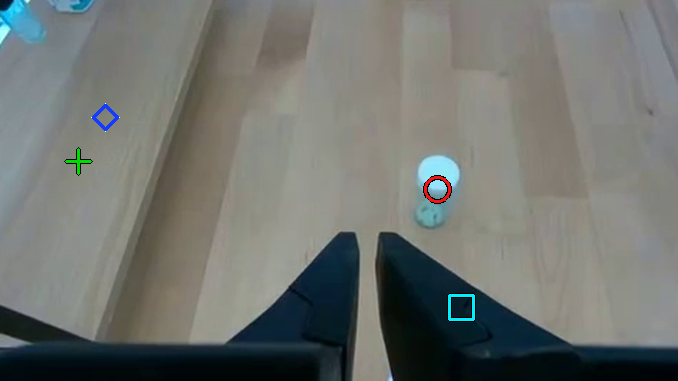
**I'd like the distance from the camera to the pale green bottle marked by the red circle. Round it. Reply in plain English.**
Somewhere near 30 cm.

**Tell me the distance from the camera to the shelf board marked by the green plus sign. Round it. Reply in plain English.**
Depth: 34 cm.

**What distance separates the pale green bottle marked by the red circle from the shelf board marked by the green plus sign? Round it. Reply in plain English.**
~27 cm

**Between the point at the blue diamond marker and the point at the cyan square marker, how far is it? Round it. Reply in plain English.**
They're about 37 cm apart.

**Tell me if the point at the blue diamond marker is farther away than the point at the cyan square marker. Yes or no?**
yes

